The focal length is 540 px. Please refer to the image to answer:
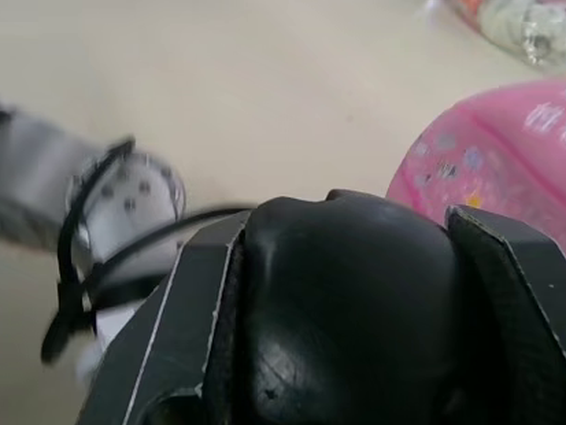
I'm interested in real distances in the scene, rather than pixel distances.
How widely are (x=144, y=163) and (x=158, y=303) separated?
0.686 ft

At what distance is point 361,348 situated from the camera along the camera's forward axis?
66mm

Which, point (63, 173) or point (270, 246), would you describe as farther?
point (63, 173)

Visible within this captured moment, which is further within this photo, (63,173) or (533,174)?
(63,173)

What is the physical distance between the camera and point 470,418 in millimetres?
68

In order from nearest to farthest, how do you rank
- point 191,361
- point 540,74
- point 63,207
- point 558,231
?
1. point 191,361
2. point 558,231
3. point 63,207
4. point 540,74

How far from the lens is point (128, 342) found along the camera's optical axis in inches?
2.47

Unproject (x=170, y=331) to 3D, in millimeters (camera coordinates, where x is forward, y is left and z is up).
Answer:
(63, 13, -14)

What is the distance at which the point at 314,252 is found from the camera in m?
0.074

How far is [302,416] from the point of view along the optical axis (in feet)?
0.210

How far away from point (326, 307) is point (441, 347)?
0.015 metres

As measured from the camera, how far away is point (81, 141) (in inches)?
10.86

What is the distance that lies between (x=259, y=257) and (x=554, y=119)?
7.52 inches

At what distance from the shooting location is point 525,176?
212 mm

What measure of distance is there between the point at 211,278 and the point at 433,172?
7.88 inches

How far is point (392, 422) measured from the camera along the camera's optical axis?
6.4cm

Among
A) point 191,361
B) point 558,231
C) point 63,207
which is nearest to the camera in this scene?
point 191,361

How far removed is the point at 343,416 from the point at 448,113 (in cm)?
23.7

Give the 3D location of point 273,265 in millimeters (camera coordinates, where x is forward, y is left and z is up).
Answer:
(74, 1, -7)

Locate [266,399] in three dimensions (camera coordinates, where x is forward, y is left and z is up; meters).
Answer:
(0.066, 0.002, -0.023)

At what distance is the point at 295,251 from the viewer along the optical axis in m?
0.075

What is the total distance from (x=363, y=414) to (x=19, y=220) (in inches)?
9.19

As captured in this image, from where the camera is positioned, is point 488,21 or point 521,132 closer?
point 521,132
